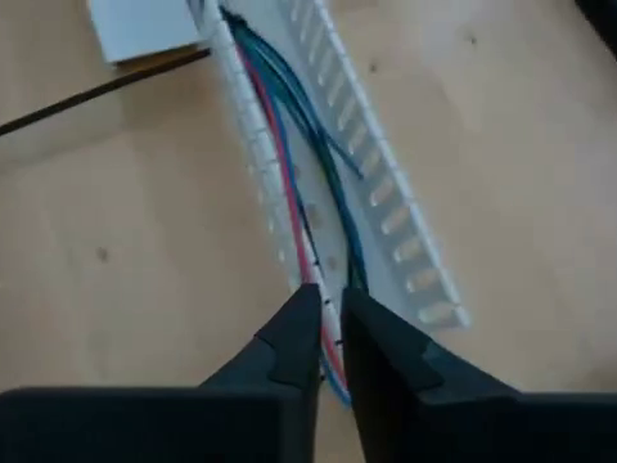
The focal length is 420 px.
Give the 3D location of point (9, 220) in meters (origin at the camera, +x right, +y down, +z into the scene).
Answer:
(-0.134, -0.005, 0.180)

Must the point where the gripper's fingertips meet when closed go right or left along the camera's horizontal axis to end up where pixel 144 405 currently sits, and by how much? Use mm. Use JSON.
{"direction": "left", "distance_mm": 19}

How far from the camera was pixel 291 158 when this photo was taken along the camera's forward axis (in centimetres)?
21.5

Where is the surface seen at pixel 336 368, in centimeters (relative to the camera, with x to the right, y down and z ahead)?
(1.1, 5.7, 17.5)

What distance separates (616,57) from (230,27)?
25.4 centimetres

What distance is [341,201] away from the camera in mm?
210

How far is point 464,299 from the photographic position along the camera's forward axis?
207 mm

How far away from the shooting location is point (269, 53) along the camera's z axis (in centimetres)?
23.1

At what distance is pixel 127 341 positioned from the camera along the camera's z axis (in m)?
0.172

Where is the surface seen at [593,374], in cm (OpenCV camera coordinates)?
(13.6, 6.9, 20.5)

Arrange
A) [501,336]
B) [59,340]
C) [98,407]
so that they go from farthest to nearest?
[501,336] > [59,340] > [98,407]

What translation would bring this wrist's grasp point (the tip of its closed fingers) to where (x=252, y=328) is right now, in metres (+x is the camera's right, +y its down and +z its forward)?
(-0.030, 0.024, 0.074)

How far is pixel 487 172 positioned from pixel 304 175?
103mm

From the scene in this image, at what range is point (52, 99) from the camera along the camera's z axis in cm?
20.3

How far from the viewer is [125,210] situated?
0.191 m

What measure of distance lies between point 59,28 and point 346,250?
19.3 cm

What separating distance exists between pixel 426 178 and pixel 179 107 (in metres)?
0.135

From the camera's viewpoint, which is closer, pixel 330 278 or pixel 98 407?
pixel 98 407

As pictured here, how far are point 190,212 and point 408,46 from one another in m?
0.167

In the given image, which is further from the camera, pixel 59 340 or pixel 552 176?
pixel 552 176

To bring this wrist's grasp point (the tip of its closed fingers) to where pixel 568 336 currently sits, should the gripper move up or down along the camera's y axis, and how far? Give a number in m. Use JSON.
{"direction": "down", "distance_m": 0.033}

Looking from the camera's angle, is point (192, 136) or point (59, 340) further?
point (192, 136)

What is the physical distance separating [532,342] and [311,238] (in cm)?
11.7

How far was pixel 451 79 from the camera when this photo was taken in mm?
255

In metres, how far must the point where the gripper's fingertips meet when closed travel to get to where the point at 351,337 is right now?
0.015

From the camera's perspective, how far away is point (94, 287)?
0.177 meters

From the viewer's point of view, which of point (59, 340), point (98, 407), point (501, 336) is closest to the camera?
point (98, 407)
